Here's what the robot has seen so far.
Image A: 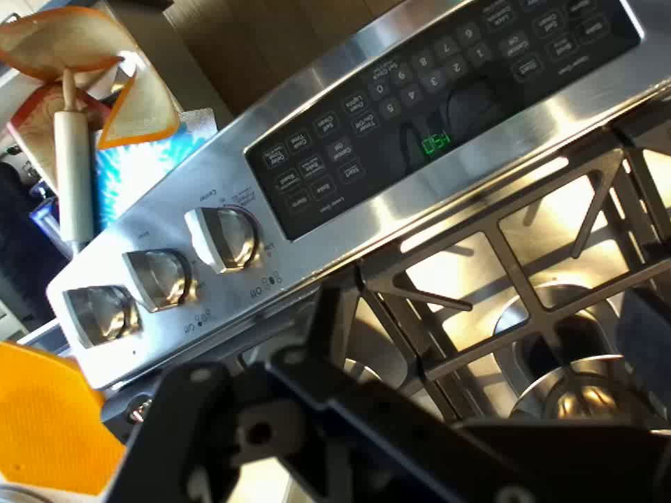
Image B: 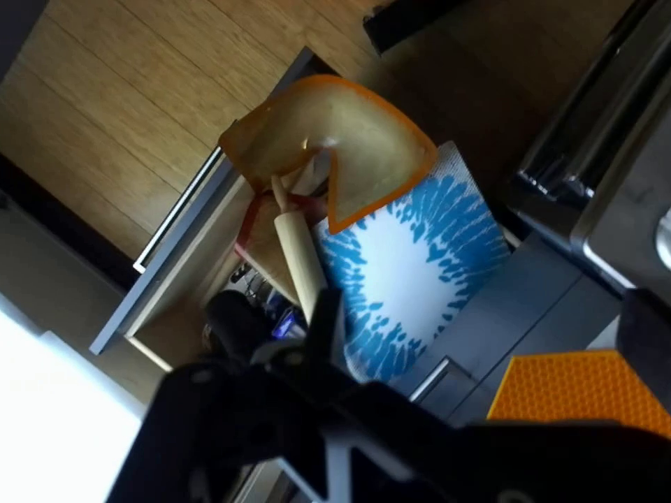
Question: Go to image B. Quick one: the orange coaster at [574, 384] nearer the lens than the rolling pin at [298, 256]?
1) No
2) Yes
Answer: 2

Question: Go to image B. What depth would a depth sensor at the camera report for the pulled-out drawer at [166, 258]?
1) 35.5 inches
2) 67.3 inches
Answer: 1

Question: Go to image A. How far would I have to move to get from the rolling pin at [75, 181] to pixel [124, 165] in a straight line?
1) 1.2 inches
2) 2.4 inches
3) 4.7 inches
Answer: 3

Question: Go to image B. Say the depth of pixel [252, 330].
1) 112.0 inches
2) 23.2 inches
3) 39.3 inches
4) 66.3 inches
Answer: 3

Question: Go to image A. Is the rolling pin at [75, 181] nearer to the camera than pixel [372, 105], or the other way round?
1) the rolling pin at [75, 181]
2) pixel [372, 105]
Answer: 2

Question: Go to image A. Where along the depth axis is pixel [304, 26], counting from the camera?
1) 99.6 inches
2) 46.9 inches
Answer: 2

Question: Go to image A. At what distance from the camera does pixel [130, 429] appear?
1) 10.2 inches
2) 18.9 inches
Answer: 2

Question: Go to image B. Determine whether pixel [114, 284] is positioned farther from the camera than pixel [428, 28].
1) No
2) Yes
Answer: 2

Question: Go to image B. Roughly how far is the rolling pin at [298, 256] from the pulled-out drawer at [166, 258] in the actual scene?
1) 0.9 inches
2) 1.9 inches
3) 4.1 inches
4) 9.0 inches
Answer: 4

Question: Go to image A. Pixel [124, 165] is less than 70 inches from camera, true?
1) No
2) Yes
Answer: 2

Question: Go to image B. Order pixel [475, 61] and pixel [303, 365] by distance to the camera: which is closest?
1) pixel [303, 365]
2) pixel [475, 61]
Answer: 1

